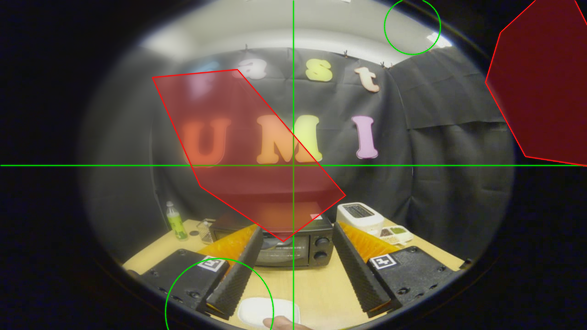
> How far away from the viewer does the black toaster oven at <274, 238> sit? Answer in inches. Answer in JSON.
{"answer_in": 13.0}
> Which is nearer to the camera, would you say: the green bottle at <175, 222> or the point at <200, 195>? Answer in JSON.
{"answer": "green bottle at <175, 222>"}
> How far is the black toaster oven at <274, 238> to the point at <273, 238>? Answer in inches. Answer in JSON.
{"answer_in": 0.2}
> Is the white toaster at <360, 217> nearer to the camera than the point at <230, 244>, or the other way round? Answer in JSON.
{"answer": "point at <230, 244>"}
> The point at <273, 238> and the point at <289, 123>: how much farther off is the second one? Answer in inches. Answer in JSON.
{"answer_in": 18.3}
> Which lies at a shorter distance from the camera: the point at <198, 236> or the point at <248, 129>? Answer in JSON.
{"answer": "point at <198, 236>"}
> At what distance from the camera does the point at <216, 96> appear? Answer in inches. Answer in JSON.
{"answer_in": 28.5}
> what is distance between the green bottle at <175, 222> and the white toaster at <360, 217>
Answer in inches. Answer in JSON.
{"answer_in": 27.5}
